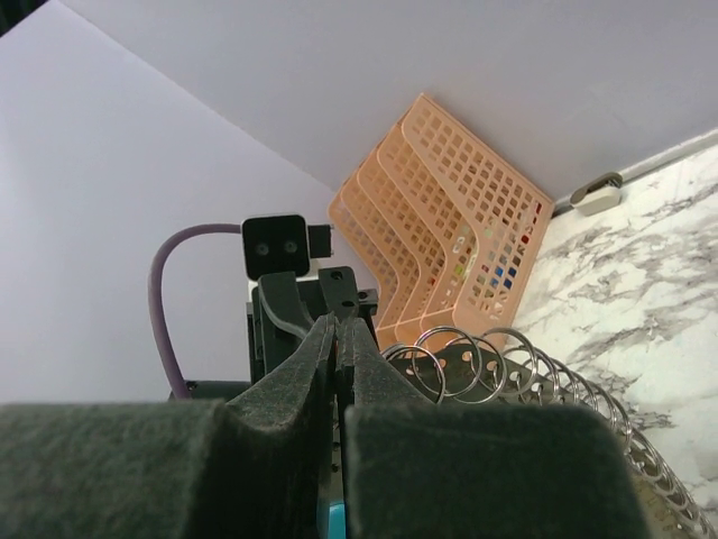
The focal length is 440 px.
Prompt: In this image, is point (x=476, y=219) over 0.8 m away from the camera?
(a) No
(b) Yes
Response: a

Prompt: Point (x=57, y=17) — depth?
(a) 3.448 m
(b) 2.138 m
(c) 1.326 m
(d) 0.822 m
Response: d

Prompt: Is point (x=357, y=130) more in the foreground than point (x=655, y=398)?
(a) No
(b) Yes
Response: a

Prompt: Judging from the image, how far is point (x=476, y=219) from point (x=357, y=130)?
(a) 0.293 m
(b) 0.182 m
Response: a

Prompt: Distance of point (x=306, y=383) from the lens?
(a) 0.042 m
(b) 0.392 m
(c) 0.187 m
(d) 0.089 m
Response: d

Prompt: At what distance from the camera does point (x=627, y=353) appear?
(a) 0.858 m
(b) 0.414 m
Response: b

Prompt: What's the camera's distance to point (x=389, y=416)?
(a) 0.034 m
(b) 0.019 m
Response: a

